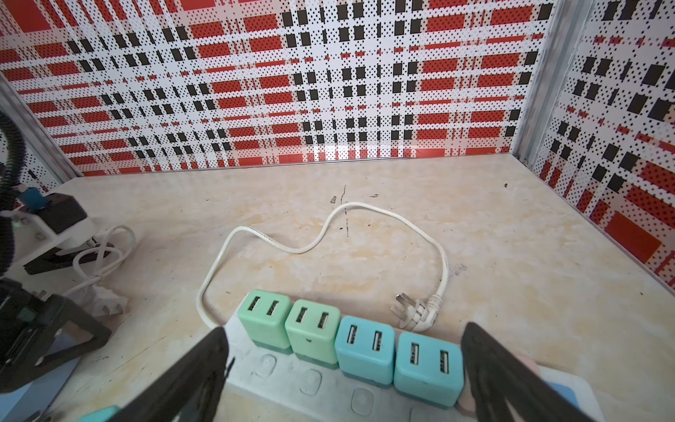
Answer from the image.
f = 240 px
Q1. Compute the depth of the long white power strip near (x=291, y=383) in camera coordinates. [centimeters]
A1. 18.7 cm, roughly.

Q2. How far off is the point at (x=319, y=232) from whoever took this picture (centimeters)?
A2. Its depth is about 36.3 cm.

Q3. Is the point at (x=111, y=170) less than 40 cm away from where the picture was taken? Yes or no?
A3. No.

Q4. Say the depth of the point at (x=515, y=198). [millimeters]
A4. About 391 mm from the camera.

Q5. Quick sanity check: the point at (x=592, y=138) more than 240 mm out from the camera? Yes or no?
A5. Yes.

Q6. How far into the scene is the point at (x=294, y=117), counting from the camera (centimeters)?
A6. Maybe 58.3 cm.

